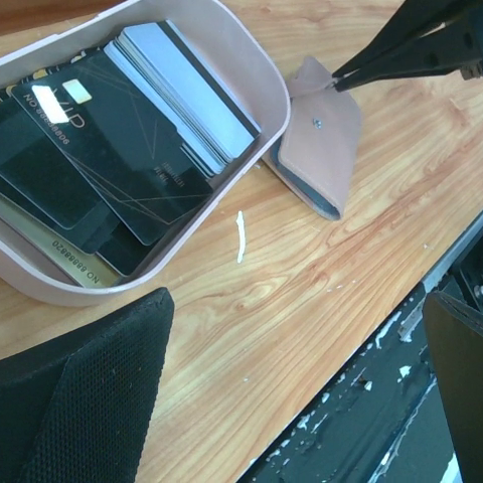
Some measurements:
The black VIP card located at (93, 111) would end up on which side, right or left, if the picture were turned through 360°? left
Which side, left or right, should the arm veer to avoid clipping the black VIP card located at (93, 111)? right
